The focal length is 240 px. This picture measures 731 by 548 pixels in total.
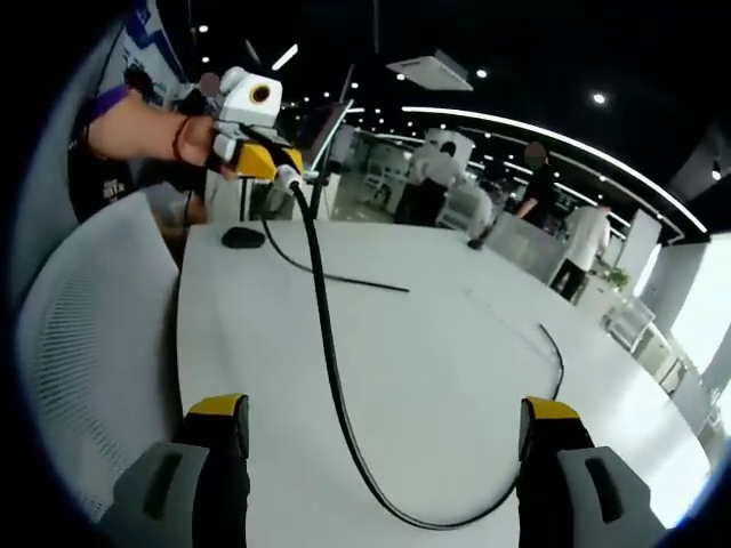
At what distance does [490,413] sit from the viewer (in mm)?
258

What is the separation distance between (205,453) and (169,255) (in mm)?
408

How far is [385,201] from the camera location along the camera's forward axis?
448.6 centimetres

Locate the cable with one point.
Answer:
(326,343)

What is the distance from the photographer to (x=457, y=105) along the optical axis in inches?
133.14

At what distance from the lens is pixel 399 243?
2.406ft

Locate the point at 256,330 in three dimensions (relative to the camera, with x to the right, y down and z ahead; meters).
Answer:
(-0.155, 0.059, 0.283)

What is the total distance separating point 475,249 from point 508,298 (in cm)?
41.3

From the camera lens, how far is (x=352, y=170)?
4.885 m

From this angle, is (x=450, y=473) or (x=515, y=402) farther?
(x=515, y=402)

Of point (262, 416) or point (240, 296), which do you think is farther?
point (240, 296)

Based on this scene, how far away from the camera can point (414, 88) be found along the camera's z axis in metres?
3.291

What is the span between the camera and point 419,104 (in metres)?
3.765

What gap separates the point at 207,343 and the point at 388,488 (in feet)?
0.832

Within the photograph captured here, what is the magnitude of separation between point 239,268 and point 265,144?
0.844ft

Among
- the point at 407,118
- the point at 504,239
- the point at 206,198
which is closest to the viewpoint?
the point at 504,239

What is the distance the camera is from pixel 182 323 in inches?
9.49

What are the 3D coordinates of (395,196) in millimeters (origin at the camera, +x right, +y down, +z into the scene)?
(372, -1674, 4381)
